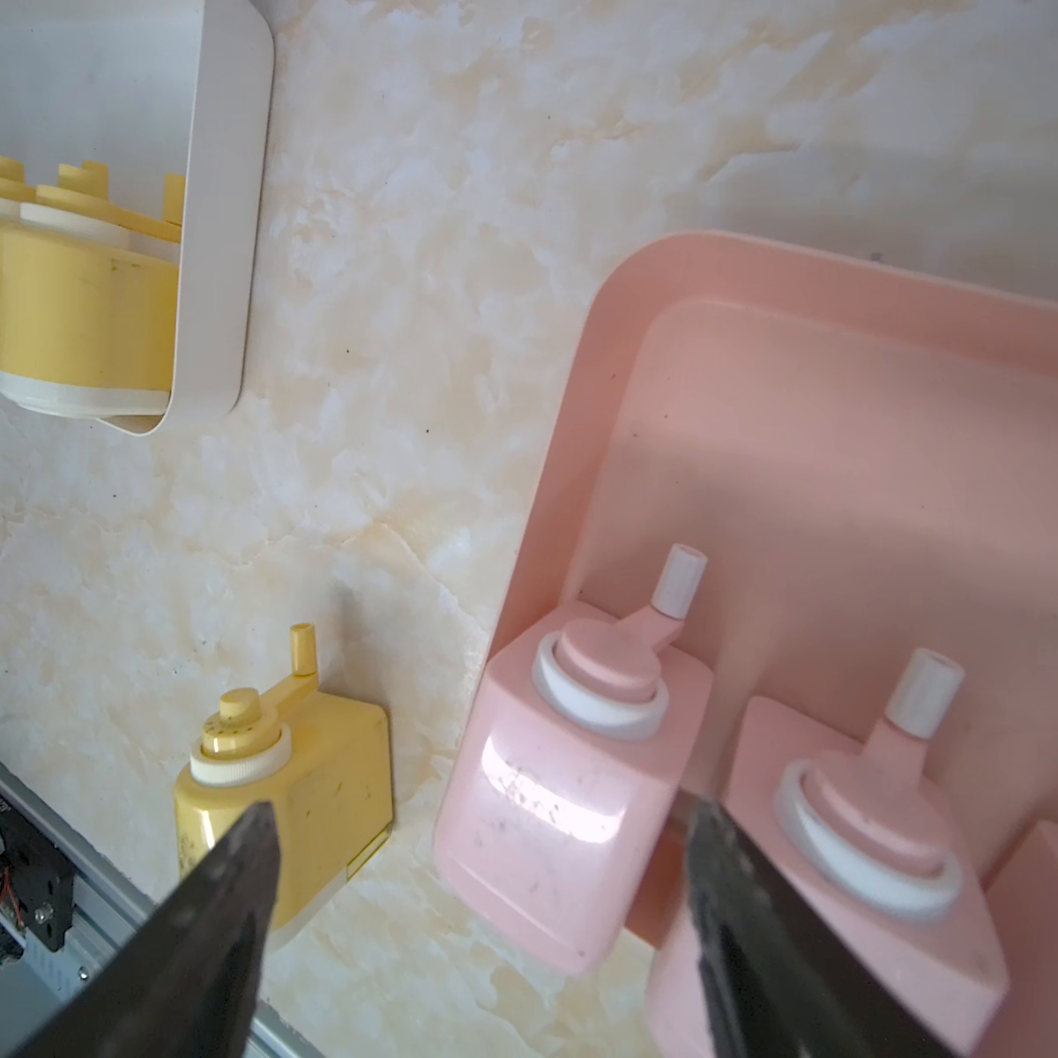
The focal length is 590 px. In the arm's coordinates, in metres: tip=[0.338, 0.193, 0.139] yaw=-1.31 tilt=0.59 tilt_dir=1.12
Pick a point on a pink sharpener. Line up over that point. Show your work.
Pink sharpener: at (562, 798)
Spot straight below the gripper: (582, 717)
Offset right in the picture: about -0.003 m
Offset up in the picture: about -0.018 m
Picture right, in the arm's axes = (cos(yaw), sin(yaw)) = (cos(-1.31), sin(-1.31)) = (0.258, -0.966)
Picture up, in the arm's axes = (-sin(yaw), cos(yaw)) = (0.966, 0.258)
Move = offset right * picture right + offset up * picture up = -0.003 * (0.258, -0.966) + (-0.018) * (0.966, 0.258) = (-0.018, -0.002) m
Goal = tip + move = (0.338, 0.193) + (-0.018, -0.002) = (0.320, 0.191) m
Length of the move = sqrt((-0.018)^2 + (-0.002)^2) = 0.018 m
Lined up before moving (within 0.02 m)? 0.018 < 0.02, so yes
